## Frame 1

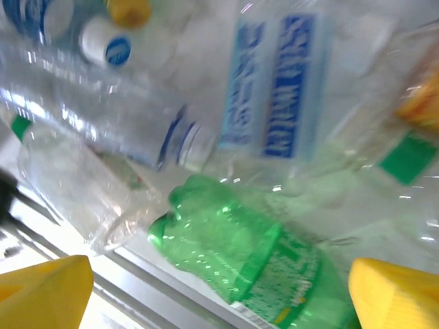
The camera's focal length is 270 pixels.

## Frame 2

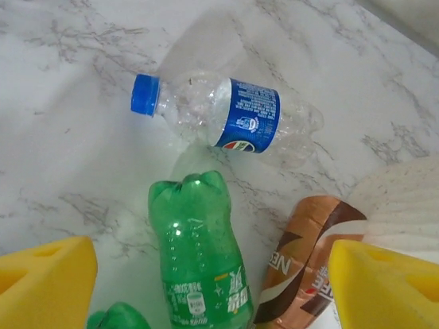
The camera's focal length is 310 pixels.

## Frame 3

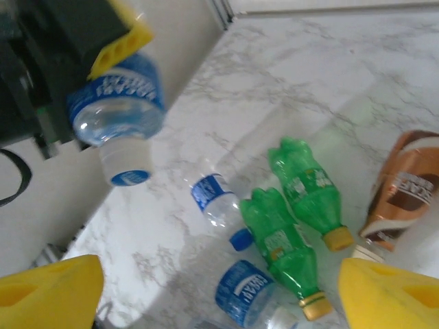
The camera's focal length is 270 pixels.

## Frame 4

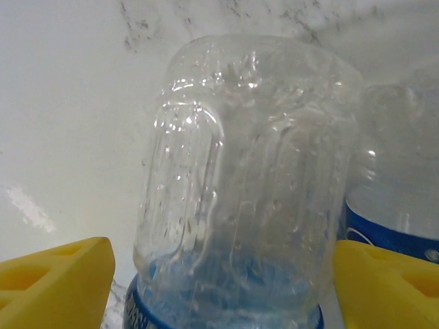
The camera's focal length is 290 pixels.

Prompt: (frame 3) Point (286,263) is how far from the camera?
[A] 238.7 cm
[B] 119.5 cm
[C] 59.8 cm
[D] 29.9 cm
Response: [D] 29.9 cm

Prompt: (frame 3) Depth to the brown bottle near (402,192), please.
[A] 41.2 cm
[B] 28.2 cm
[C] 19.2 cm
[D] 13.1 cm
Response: [B] 28.2 cm

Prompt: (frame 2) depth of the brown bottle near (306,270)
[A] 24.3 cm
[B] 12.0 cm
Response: [A] 24.3 cm

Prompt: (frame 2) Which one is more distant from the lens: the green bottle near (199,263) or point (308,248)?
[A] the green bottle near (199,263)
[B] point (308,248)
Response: [B] point (308,248)

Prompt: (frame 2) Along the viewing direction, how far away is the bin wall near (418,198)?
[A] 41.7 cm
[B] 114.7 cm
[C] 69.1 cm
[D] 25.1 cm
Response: [D] 25.1 cm

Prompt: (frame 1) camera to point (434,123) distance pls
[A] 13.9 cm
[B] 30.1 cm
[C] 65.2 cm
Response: [A] 13.9 cm

